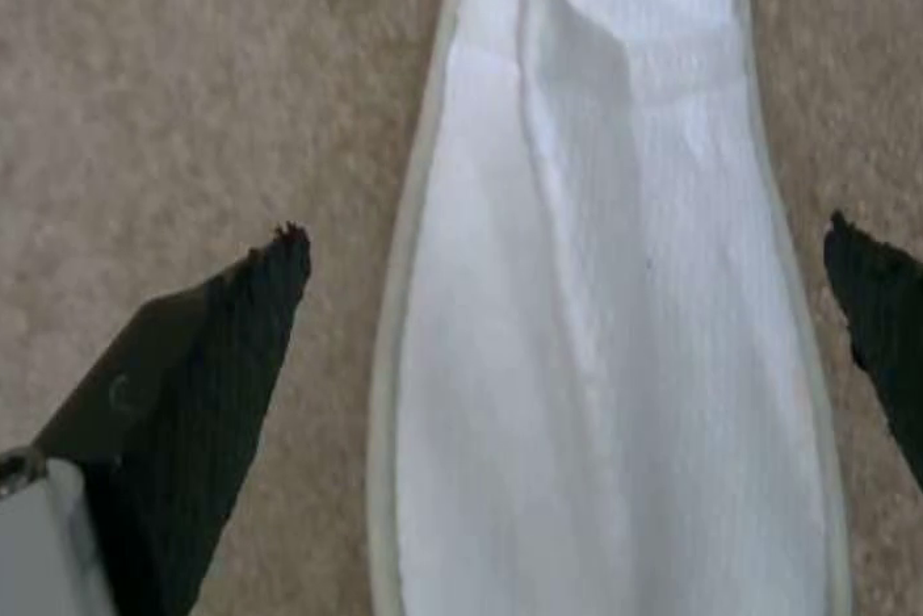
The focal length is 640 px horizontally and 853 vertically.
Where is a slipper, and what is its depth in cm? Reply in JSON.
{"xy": [611, 306], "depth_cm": 13.6}
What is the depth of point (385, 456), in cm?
14.5
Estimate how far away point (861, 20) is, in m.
0.207
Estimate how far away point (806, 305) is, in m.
0.165
